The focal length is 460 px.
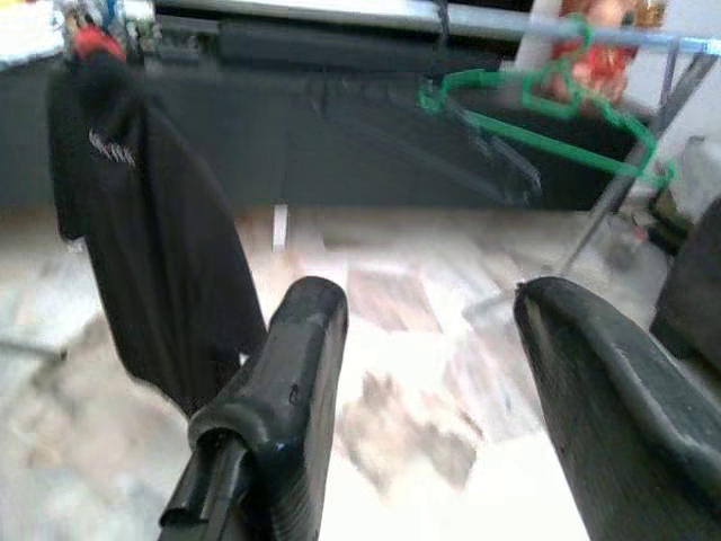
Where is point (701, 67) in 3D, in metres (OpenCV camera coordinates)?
(0.570, -0.328, 0.759)

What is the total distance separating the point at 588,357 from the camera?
0.070 m

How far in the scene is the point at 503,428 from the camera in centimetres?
106.4

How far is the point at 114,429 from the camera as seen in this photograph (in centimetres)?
91.7

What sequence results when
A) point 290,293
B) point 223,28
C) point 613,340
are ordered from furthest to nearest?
point 223,28, point 290,293, point 613,340

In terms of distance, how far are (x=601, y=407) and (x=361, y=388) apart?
3.499ft

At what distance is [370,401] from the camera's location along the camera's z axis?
1.066m

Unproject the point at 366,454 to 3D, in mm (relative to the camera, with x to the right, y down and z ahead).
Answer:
(10, 410, 960)

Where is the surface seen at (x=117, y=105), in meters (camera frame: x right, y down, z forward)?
(-0.251, -0.161, 0.461)

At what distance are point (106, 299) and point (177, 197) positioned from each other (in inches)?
11.63

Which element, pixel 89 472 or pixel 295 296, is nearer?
pixel 295 296

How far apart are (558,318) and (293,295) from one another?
0.164ft

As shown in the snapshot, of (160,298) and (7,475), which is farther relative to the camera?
(7,475)

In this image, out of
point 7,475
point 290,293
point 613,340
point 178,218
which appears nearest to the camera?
point 613,340

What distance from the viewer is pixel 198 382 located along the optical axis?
639 mm

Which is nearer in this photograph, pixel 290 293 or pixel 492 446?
pixel 290 293

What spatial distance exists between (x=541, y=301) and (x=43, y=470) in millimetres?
1057

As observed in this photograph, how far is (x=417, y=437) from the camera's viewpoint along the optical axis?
1.012 meters

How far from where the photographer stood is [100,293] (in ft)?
2.194

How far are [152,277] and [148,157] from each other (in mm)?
167

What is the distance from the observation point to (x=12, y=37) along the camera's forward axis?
93.3 cm

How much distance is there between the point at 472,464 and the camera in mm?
979

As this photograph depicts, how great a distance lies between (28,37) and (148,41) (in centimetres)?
24.3
